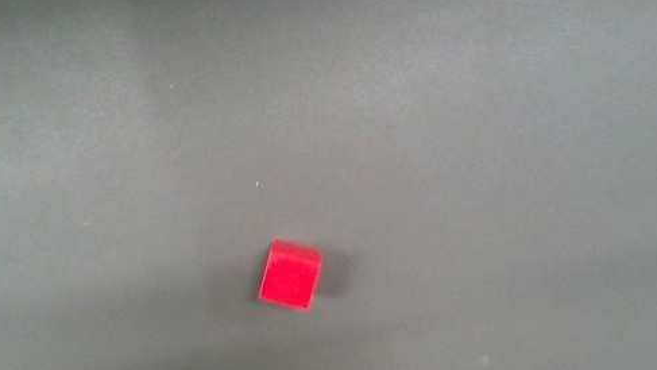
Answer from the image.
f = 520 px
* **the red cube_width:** 1.4 inches.
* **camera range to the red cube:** 14.1 inches.
